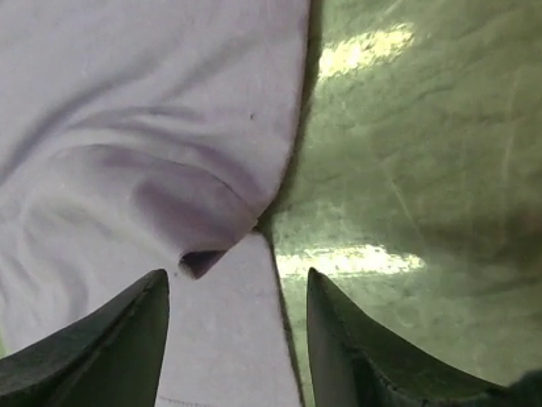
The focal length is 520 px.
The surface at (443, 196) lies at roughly 16.0 centimetres from the camera.
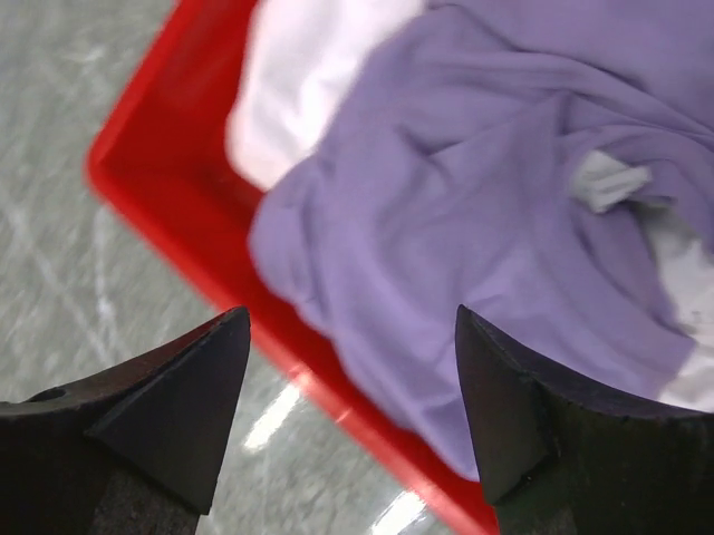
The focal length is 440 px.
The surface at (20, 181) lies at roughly 37.7 centimetres from the camera.
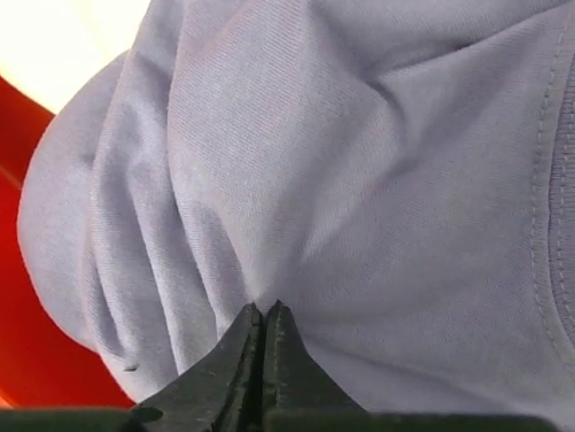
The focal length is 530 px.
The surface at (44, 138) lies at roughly 16.6 centimetres from the camera.
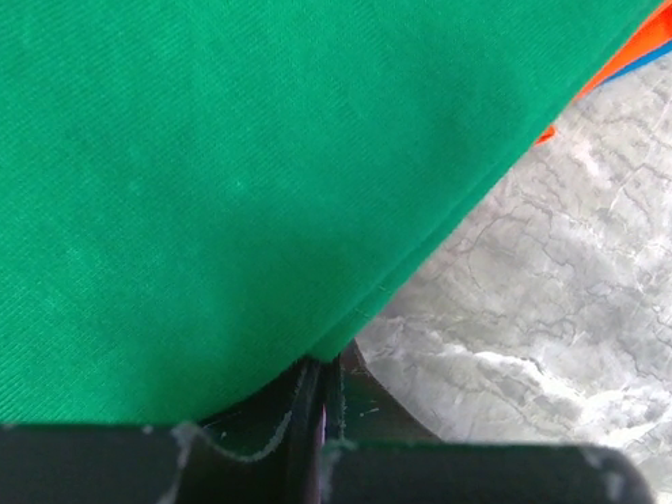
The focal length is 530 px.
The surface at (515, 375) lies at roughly 16.1 centimetres from the camera.
